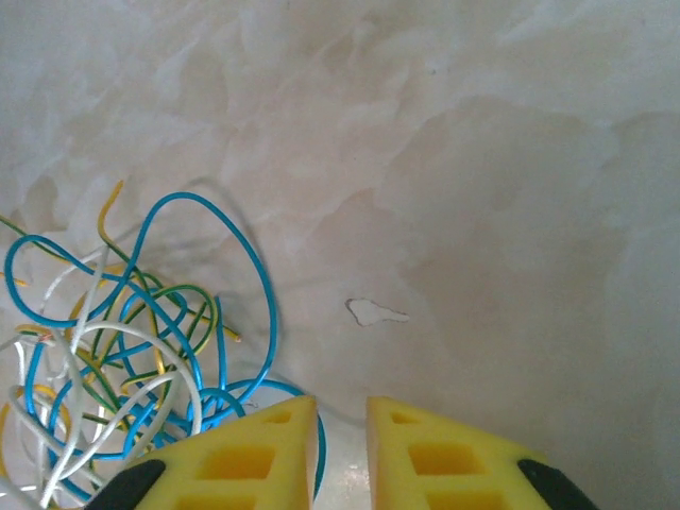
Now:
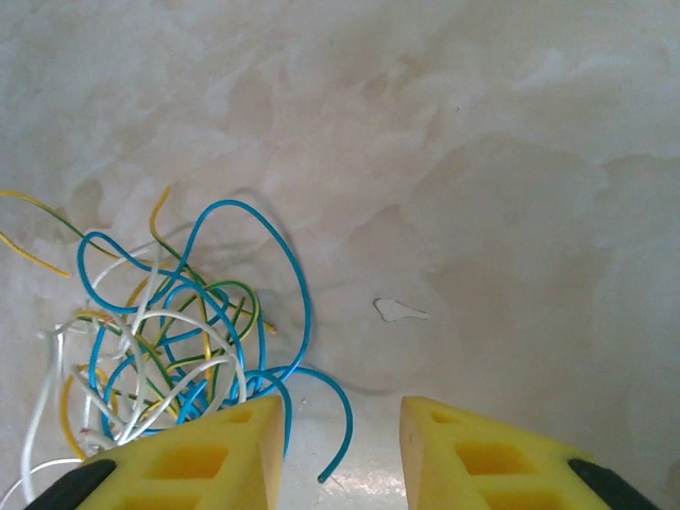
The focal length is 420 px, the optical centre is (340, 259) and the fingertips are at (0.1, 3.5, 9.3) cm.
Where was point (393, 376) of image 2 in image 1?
[371, 388]
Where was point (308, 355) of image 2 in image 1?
[276, 366]
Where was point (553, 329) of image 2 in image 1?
[557, 329]
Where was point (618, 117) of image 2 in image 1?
[628, 66]
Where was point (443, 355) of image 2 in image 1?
[427, 363]
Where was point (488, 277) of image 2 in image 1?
[477, 270]
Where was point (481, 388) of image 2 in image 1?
[473, 400]
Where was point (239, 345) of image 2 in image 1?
[194, 360]
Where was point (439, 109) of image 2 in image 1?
[412, 73]
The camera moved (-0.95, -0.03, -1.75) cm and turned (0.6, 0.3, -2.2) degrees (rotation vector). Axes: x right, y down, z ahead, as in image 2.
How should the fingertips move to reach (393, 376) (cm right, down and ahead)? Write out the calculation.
In image 1: (371, 388)
Lens distortion: small
Without the rotation = (371, 388) rotated by (-0.6, -0.3, 2.2) degrees = (364, 394)
Disparity in x = 364 - 393 = -29 px
Pixels from centre = 364 - 340 = 24 px
Depth = (focal length * move right - pixels from centre * move ahead) / disparity = (420 * (-0.95) - 24 * (-1.75)) / (-29) = (-399 - (-42)) / (-29) = -357 / (-29) = 12.3 cm
Right of the camera = (x - centre x) * depth / focal length = (393 - 340) * 12.3 / 420 = 1.6 cm
Down from the camera = (y - centre y) * depth / focal length = (376 - 259) * 12.3 / 420 = 3.4 cm
From the fingertips = (right, down, depth) - fingertips = (1.6, 3.4, 12.3) - (0.1, 3.5, 9.3) = (1.5, -0.1, 3.0) cm
Is that point where the fingertips would close? no
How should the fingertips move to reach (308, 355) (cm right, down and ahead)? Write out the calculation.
In image 1: (276, 366)
Lens distortion: small
Without the rotation = (276, 366) rotated by (-0.6, -0.3, 2.2) degrees = (269, 368)
Disparity in x = 269 - 308 = -39 px
Pixels from centre = 269 - 340 = -71 px
Depth = (focal length * move right - pixels from centre * move ahead) / disparity = (420 * (-0.95) - (-71) * (-1.75)) / (-39) = (-399 - 124.25) / (-39) = -523.25 / (-39) = 13.4 cm
Right of the camera = (x - centre x) * depth / focal length = (308 - 340) * 13.4 / 420 = -1.0 cm
Down from the camera = (y - centre y) * depth / focal length = (355 - 259) * 13.4 / 420 = 3.1 cm
From the fingertips = (right, down, depth) - fingertips = (-1.0, 3.1, 13.4) - (0.1, 3.5, 9.3) = (-1.1, -0.4, 4.1) cm
Is that point where the fingertips would close? no
